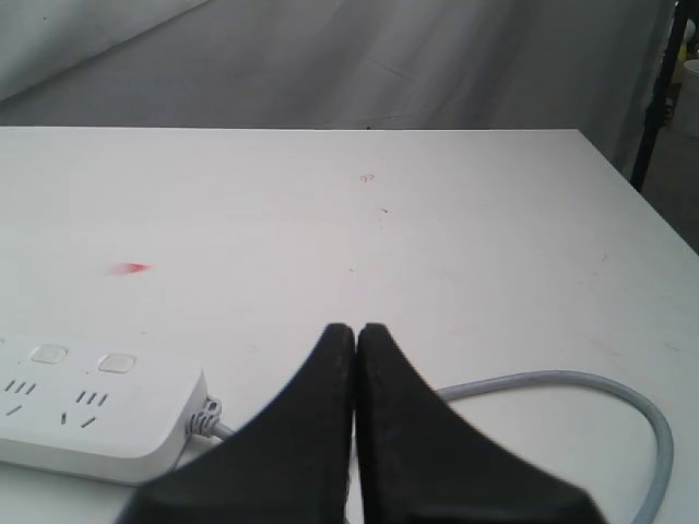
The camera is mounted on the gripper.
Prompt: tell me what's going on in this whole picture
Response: a dark gripper reaches in from the bottom over a mostly bare white table with a few small marks on it. a power strip sits at the lower left, and its cord runs behind the gripper and curves around on the right. a grey sheet or curtain hangs behind the table.

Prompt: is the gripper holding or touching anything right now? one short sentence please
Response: it doesn't seem to be holding anything, its dark fingers look closed together.

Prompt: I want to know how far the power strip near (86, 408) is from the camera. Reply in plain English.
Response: The distance between the camera and the power strip near (86, 408) comes out to 288 millimetres.

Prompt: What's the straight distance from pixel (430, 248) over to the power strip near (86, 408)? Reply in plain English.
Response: The 3D distance between pixel (430, 248) and the power strip near (86, 408) comes to 290 millimetres.

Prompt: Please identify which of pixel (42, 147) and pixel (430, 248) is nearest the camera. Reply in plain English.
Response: The nearer to the camera, of pixel (42, 147) and pixel (430, 248), is pixel (430, 248).

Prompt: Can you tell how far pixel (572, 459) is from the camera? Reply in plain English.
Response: The distance between the camera and pixel (572, 459) comes out to 303 millimetres.

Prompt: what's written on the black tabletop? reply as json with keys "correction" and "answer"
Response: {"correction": "the tabletop is white, not black", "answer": "there's no readable writing on it, just a few small marks and a reddish smudge"}

